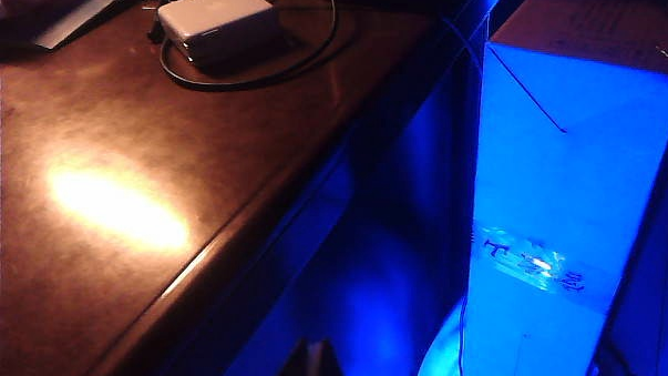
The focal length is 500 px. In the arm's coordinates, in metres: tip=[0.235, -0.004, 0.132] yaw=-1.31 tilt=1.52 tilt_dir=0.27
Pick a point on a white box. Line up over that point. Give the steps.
White box: pixel (216, 20)
Going straight down, the gripper lands: below the picture
Offset right in the picture ≈ -0.119 m
Offset up in the picture ≈ 0.330 m
Picture right, in the arm's axes = (cos(yaw), sin(yaw)) = (cos(-1.31), sin(-1.31)) = (0.258, -0.966)
Picture up, in the arm's axes = (-sin(yaw), cos(yaw)) = (0.966, 0.258)
Move = offset right × picture right + offset up × picture up = -0.119 × (0.258, -0.966) + 0.330 × (0.966, 0.258) = (0.288, 0.200) m
New position = tip + move = (0.235, -0.004) + (0.288, 0.200) = (0.523, 0.196) m
Distance to move = √(0.288² + 0.200²) = 0.351 m
Lined up before the move (within 0.02 m)? 0.351 ≥ 0.02, so no
